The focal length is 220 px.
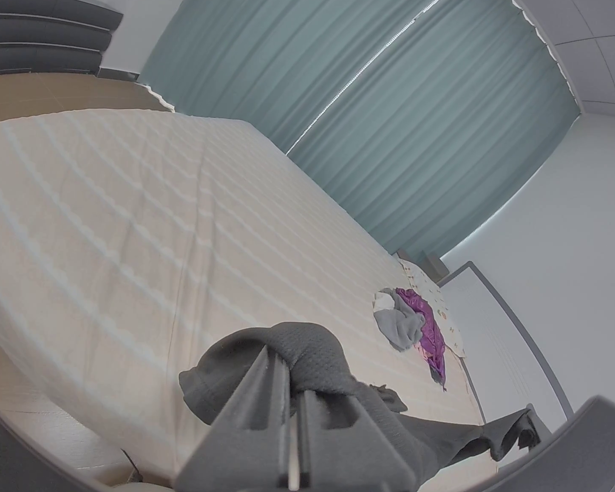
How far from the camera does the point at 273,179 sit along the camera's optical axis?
0.89 m

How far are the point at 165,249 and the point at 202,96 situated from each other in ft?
5.96

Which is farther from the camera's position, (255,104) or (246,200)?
(255,104)

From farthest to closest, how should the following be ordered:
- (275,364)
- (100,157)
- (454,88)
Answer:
1. (454,88)
2. (100,157)
3. (275,364)

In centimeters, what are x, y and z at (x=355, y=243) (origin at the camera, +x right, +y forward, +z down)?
(25.4, 114.5, -1.1)

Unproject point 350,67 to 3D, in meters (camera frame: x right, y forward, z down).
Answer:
(0.329, 1.287, -1.278)

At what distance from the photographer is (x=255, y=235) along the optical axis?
53.9cm

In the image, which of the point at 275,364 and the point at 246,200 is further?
the point at 246,200

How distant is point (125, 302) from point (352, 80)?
1780 mm

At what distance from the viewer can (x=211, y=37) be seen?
48.01 inches

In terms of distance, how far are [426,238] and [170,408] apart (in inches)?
83.54

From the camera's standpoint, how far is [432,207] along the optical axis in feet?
5.71

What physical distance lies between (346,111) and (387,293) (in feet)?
4.31

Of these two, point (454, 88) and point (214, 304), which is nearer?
point (214, 304)

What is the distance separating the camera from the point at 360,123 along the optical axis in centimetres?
148.1

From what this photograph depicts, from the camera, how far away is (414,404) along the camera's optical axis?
54.4 centimetres

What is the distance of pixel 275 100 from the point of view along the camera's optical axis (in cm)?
145.7

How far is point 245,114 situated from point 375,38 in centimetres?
115.4

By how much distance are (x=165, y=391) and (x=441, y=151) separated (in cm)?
200.5

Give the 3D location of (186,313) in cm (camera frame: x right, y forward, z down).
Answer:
(-17.4, 28.7, 10.1)

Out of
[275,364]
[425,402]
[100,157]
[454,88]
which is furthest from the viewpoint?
[454,88]

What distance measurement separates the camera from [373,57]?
1227 mm

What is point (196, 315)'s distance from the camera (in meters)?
0.30
